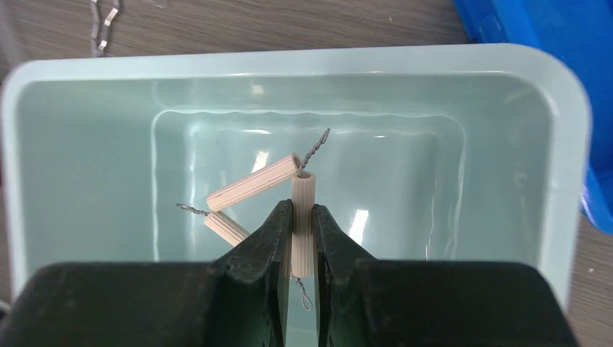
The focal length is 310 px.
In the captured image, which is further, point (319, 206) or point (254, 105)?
point (254, 105)

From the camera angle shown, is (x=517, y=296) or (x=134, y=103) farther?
(x=134, y=103)

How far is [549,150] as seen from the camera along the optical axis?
114 millimetres

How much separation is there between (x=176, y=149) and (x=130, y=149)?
48 mm

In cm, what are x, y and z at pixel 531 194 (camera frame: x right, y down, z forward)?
(8.9, 0.8, 12.3)

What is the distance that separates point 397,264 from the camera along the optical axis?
34 millimetres

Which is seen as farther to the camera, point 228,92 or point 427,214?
point 427,214

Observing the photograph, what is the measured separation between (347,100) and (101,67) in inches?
5.33

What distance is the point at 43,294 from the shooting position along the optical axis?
0.032 meters

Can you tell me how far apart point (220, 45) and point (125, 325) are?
309 mm

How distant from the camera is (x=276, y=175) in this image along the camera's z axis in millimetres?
146

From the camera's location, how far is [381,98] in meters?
0.182

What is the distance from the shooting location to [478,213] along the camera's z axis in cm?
18.1

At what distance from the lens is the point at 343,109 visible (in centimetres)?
22.5

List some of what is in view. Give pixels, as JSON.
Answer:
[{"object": "wire triangle", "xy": [249, 184]}]

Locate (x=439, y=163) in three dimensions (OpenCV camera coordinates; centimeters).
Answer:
(10.6, -0.9, 25.2)

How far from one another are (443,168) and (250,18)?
217 millimetres

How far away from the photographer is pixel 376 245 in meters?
0.276
